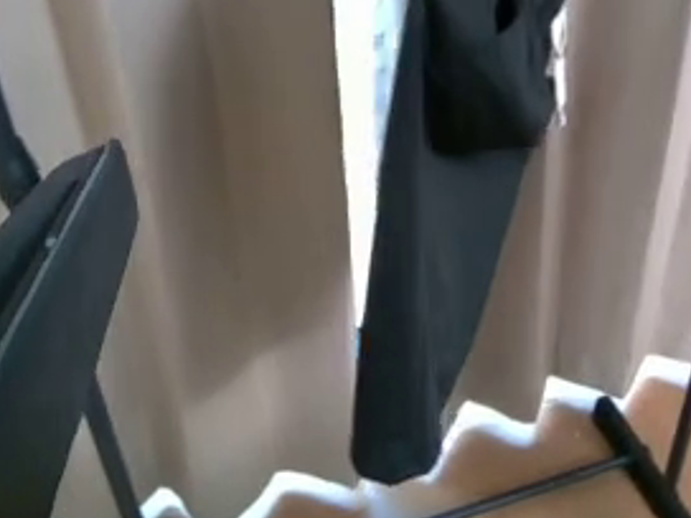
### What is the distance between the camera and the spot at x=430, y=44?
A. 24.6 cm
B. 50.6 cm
B

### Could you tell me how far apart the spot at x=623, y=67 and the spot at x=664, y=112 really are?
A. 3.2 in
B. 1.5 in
A

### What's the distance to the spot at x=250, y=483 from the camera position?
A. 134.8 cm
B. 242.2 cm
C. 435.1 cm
A

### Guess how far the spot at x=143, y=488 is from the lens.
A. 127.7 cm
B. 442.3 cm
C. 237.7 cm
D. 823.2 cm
A

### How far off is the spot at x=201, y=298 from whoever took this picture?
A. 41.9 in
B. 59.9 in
A

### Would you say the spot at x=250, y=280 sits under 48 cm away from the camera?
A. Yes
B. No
B

